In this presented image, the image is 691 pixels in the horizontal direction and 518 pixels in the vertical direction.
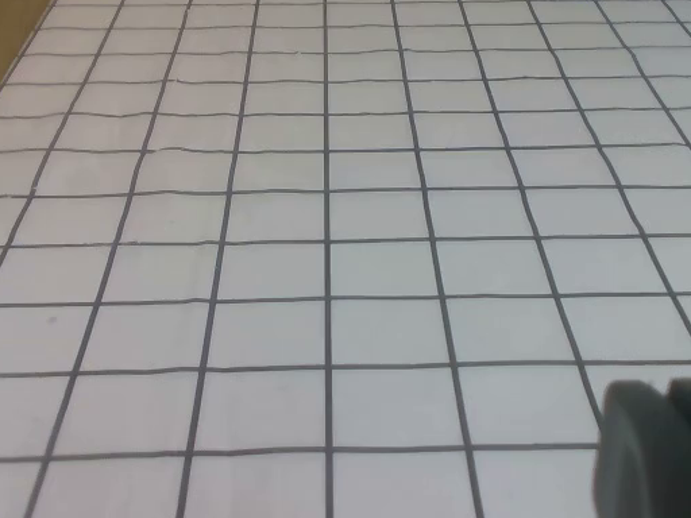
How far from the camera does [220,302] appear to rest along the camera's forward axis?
1.133 feet

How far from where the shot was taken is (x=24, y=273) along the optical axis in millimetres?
361

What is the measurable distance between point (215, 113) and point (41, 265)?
15.2 centimetres

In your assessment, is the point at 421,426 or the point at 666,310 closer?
the point at 421,426

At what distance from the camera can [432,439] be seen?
0.287m

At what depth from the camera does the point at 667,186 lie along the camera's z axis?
41.4 centimetres

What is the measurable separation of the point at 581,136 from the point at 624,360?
17.4 cm

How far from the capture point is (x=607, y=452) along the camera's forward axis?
4.23 inches

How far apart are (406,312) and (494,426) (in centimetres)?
6.8

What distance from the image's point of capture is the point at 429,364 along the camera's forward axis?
0.316m

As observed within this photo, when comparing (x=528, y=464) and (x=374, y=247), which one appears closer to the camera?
(x=528, y=464)

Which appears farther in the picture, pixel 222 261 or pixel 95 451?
pixel 222 261

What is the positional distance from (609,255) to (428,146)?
0.399 ft

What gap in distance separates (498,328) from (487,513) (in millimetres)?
89

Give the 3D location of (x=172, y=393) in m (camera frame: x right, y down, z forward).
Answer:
(-0.065, 0.051, 0.305)

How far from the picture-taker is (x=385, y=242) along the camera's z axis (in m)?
0.379

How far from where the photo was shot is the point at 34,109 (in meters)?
0.478

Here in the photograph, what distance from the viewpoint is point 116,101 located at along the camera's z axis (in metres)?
0.485

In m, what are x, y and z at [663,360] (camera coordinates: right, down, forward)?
(0.124, 0.040, 0.318)

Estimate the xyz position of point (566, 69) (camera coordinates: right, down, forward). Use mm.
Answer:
(139, -119, 519)

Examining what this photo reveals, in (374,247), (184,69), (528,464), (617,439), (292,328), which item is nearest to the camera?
(617,439)

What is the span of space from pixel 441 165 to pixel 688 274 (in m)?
0.135

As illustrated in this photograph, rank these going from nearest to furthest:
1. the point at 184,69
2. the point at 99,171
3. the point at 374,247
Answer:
the point at 374,247
the point at 99,171
the point at 184,69
